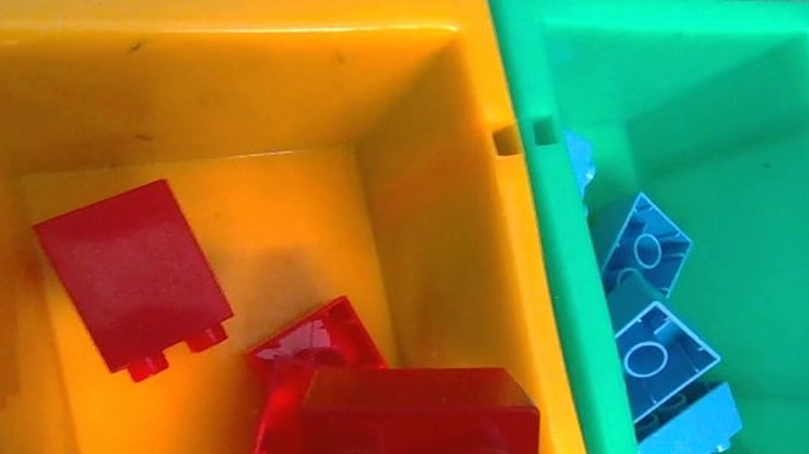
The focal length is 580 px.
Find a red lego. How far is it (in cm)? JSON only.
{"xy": [123, 254], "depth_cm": 13.7}
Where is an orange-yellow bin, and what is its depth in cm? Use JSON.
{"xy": [331, 135], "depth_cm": 17.8}
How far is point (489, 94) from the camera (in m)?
0.129
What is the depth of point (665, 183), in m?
0.229
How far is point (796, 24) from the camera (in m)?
0.171
